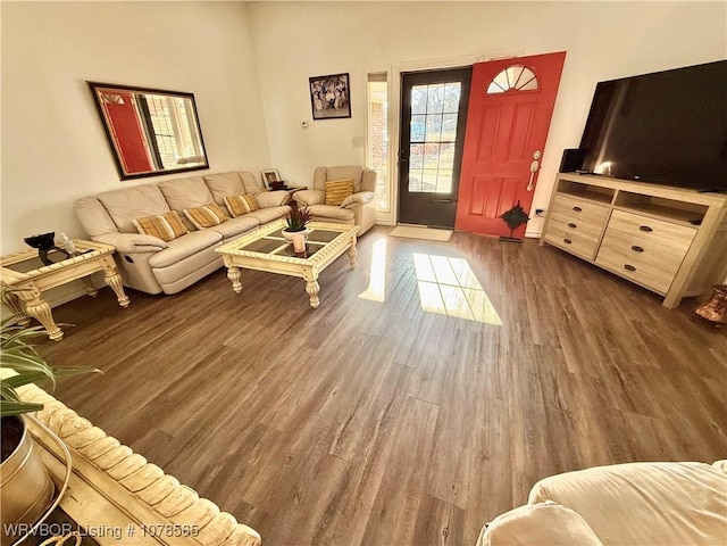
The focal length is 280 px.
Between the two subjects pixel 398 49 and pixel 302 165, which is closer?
pixel 398 49

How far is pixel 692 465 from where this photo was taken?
83 centimetres

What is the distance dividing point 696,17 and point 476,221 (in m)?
2.43

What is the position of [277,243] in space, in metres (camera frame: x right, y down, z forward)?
(-0.79, -0.27, 2.60)

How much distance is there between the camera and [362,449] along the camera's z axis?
4.24 ft

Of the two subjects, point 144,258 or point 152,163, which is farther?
point 152,163

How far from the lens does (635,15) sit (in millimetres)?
2643

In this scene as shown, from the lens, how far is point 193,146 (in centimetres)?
346

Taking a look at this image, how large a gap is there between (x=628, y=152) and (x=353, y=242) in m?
2.60

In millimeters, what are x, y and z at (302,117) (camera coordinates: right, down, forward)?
(-923, -2356, 4301)

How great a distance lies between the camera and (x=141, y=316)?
230cm

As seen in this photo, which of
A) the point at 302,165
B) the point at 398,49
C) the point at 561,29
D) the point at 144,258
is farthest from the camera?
the point at 302,165

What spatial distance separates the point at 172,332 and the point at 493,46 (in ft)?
14.1

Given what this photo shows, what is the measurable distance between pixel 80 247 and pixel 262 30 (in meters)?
3.73

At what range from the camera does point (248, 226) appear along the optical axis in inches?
127

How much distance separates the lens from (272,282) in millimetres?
2811

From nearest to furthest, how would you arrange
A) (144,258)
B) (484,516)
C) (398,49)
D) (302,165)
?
1. (484,516)
2. (144,258)
3. (398,49)
4. (302,165)

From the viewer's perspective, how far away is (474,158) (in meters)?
3.58

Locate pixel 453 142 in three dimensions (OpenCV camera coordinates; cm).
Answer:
(119, -172, 374)

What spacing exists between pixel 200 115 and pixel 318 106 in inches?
62.3

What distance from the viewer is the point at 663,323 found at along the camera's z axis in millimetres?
2055

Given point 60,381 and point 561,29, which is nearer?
point 60,381

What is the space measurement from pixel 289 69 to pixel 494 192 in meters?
3.39
